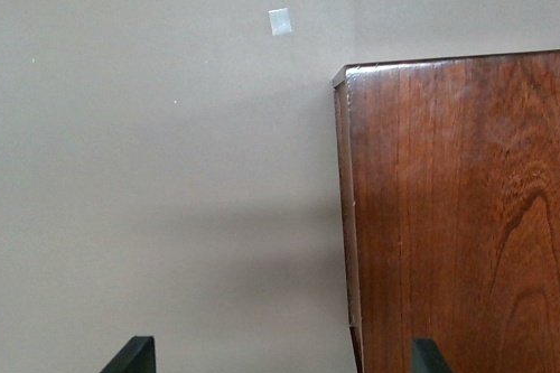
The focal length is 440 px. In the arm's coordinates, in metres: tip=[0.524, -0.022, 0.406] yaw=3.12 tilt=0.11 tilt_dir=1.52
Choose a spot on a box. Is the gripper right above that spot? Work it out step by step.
Box: pixel (500, 235)
Going straight down, the gripper lands at: (304, 168)
Offset right in the image ≈ 0.171 m
Offset up in the image ≈ -0.026 m
Image right, in the arm's axes = (cos(yaw), sin(yaw)) = (cos(3.12), sin(3.12)) = (-1.000, 0.022)
Image up, in the arm's axes = (-sin(yaw), cos(yaw)) = (-0.022, -1.000)
Move = offset right * image right + offset up * image up = 0.171 * (-1.000, 0.022) + (-0.026) * (-0.022, -1.000) = (-0.170, 0.030) m
Goal = tip + move = (0.524, -0.022) + (-0.170, 0.030) = (0.354, 0.008) m
Length of the move = sqrt((-0.170)^2 + 0.030^2) = 0.173 m
Lined up (within 0.02 m)? 0.173 >= 0.02, so no
